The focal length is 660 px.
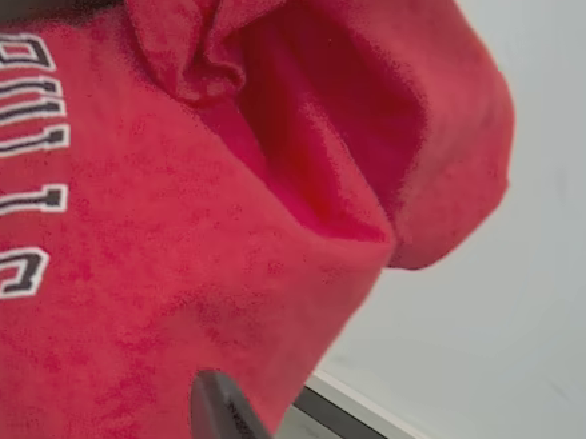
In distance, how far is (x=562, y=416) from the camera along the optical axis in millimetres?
720

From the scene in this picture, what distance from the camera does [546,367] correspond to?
72.2 centimetres

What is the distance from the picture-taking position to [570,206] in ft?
2.234

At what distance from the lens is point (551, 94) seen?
0.671m

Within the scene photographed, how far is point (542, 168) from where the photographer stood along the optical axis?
0.687 meters

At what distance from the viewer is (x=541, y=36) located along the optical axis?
0.666m
